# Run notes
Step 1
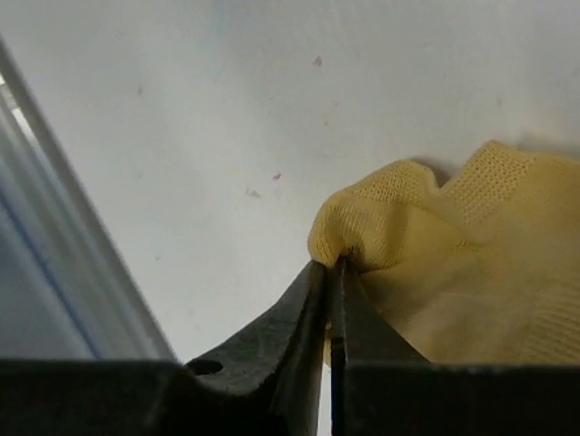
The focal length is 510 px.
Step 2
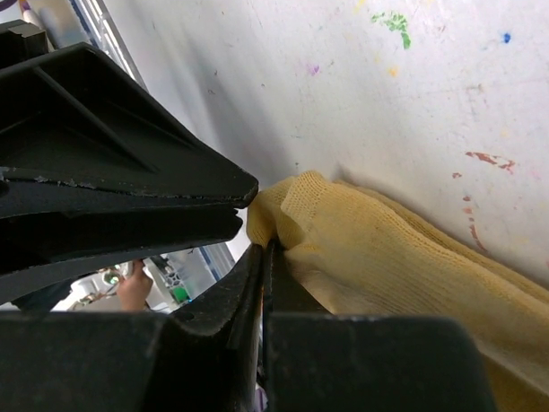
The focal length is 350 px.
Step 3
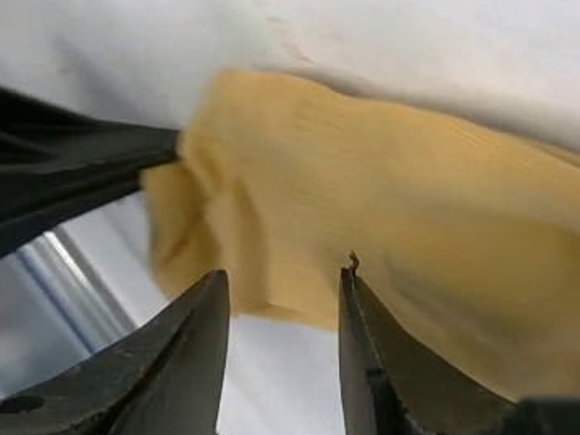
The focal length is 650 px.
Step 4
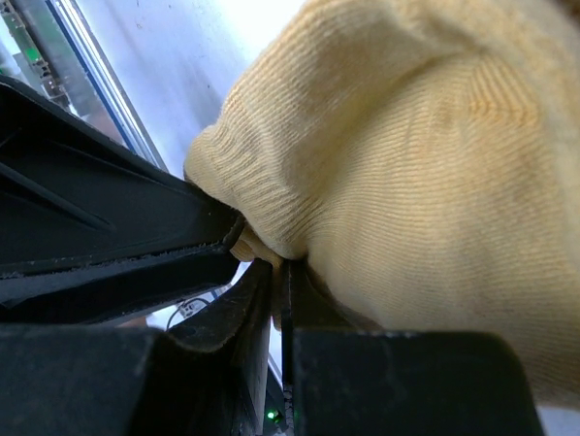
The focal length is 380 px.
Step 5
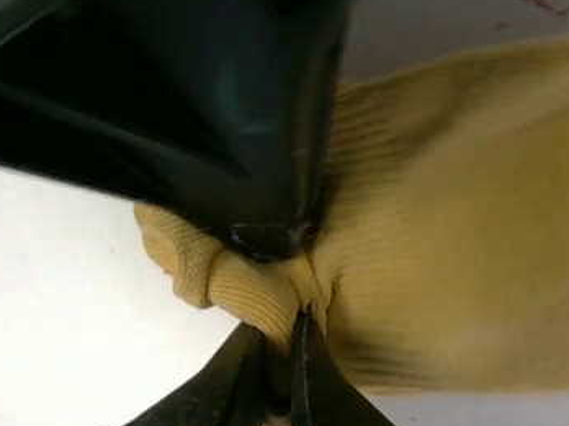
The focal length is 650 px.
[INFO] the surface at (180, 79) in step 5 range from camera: 92 mm.
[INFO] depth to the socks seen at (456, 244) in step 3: 135 mm.
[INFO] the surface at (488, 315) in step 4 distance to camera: 68 mm.
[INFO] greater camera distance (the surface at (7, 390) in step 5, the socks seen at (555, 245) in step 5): The surface at (7, 390) in step 5.
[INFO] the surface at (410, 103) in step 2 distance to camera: 75 mm.
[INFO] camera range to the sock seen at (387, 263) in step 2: 88 mm.
